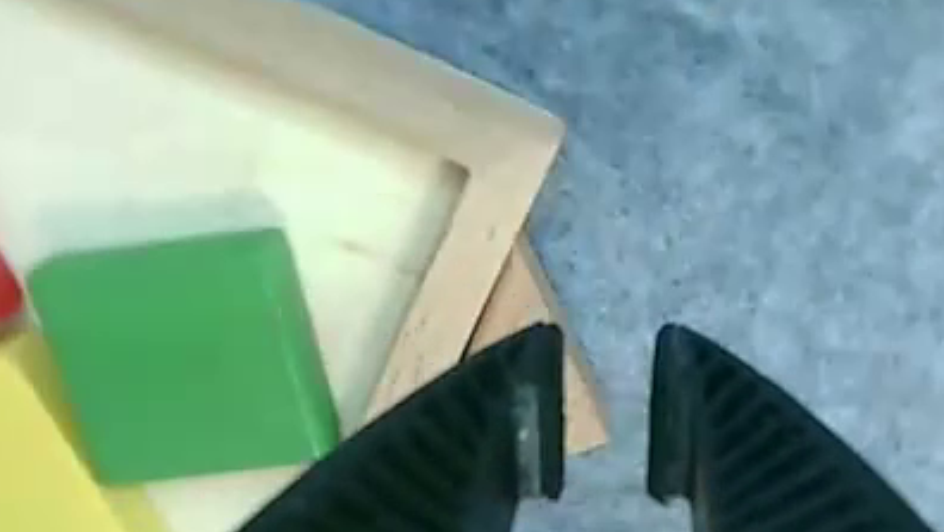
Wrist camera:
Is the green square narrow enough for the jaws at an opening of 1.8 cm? no
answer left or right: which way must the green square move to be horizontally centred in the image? right
